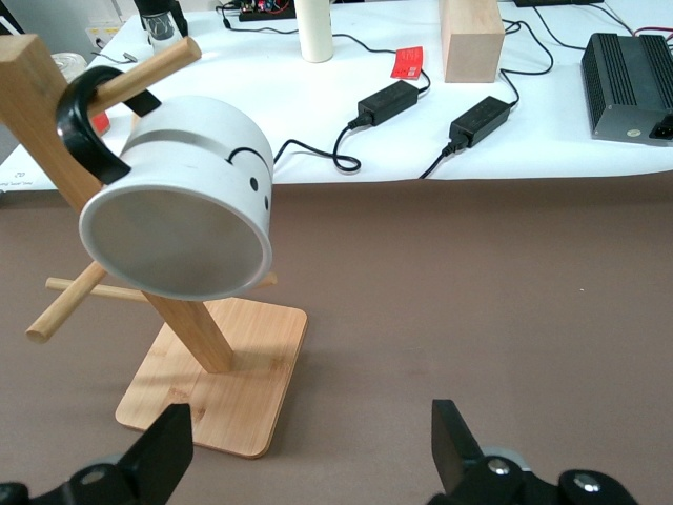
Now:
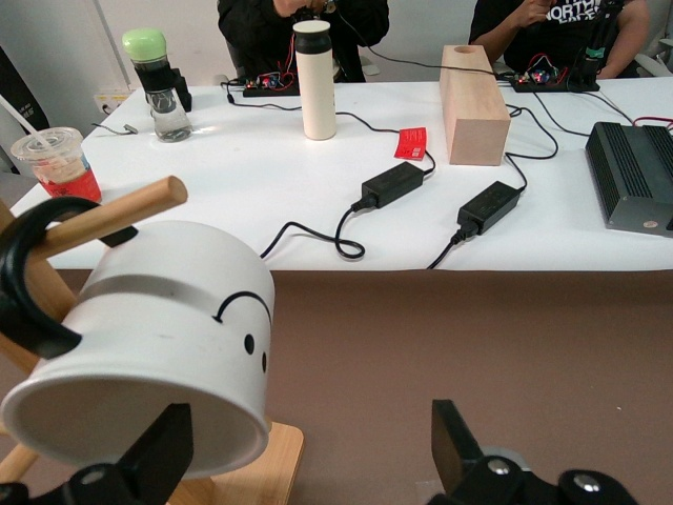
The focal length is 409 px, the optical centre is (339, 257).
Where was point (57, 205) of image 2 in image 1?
[98, 73]
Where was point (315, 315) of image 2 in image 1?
[316, 220]
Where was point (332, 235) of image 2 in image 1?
[330, 151]
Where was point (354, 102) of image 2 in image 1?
[352, 23]
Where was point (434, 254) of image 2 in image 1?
[426, 165]
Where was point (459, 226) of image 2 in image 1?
[450, 140]
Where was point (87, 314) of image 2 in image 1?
[133, 155]
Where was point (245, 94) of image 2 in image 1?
[241, 18]
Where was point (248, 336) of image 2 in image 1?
[253, 178]
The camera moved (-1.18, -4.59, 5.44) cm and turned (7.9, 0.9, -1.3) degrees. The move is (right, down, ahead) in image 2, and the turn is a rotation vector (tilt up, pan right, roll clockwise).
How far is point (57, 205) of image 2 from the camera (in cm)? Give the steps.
Same point in image 1: (98, 73)
Lens distortion: small
Without the rotation = (98, 73) rotated by (-7.9, -0.9, 1.3) degrees = (105, 131)
Parallax in y = 131 - 205 = -74 px
Pixels from centre = 131 - 257 = -126 px
Depth = (focal length × move down - pixels from centre × move ahead) / parallax = (409 × (-4.59) - (-126) × 5.44) / (-74) = (-1877.31 - (-685.44)) / (-74) = -1191.87 / (-74) = 16.1 cm
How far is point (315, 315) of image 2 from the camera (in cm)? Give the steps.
Same point in image 1: (316, 220)
Lens distortion: small
Without the rotation = (316, 220) rotated by (-7.9, -0.9, 1.3) degrees = (310, 276)
Parallax in y = 276 - 315 = -39 px
Pixels from centre = 276 - 257 = 19 px
Depth = (focal length × move down - pixels from centre × move ahead) / parallax = (409 × (-4.59) - 19 × 5.44) / (-39) = (-1877.31 - 103.36) / (-39) = -1980.67 / (-39) = 50.8 cm
